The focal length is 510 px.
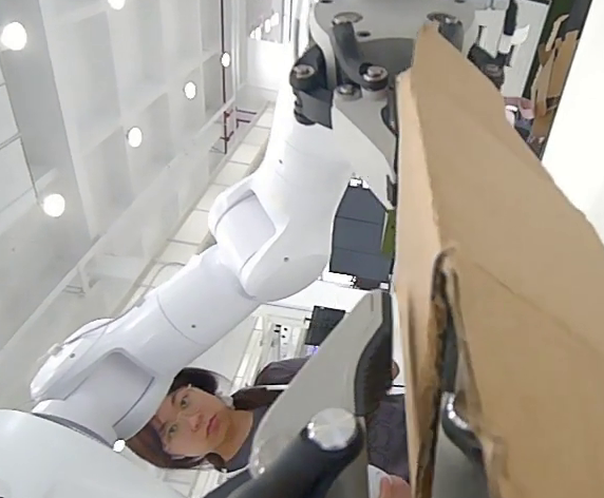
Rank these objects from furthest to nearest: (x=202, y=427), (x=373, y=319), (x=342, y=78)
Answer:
(x=202, y=427) → (x=342, y=78) → (x=373, y=319)

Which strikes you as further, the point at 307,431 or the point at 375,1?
the point at 375,1

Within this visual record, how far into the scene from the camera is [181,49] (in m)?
7.18

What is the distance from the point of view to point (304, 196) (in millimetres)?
451

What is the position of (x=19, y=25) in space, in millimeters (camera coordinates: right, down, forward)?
(-2543, -2029, 5192)

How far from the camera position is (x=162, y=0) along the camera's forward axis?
22.076ft

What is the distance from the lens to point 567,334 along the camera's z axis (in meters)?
0.08

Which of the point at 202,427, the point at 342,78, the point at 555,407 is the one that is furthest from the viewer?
the point at 202,427

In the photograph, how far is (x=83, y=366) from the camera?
0.61m

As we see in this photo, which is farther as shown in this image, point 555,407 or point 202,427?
point 202,427

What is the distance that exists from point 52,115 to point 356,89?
6080 millimetres

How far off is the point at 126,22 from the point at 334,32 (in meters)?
6.86

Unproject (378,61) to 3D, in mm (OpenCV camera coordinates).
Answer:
(30, -76, 205)

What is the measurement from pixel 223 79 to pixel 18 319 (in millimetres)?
4245

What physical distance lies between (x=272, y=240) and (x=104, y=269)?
6.42 meters

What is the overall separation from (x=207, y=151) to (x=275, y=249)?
24.876ft

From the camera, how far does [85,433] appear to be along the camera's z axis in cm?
55.1

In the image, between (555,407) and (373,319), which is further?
(373,319)

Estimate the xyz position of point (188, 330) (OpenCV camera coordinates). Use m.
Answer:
(-0.128, 0.091, 0.599)

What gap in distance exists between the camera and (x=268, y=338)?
614.9 cm

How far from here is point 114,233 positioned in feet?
21.86

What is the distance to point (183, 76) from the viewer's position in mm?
7347
